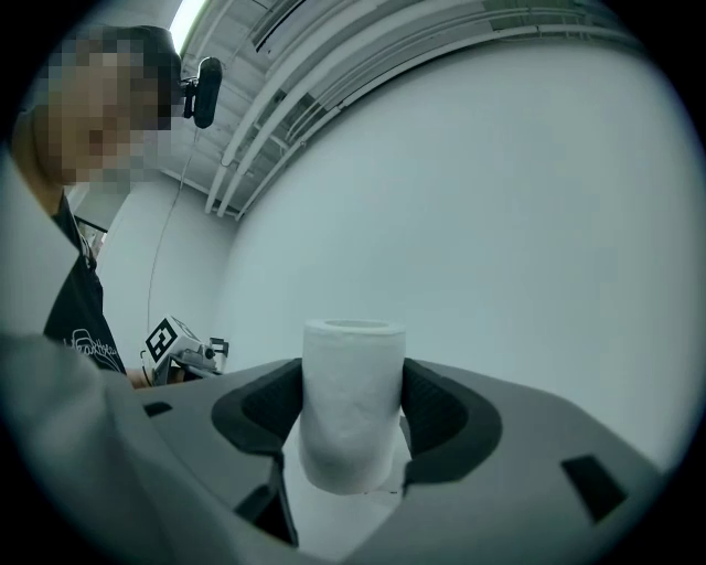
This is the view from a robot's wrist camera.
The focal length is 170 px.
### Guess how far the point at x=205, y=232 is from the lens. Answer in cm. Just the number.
167.6

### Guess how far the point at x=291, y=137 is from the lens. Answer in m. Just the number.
1.054

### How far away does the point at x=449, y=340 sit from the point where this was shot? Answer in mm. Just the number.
217

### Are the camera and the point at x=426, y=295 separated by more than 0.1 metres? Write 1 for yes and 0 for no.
1

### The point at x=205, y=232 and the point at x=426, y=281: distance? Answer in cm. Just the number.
252.6

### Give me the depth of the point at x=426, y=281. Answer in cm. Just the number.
26.7

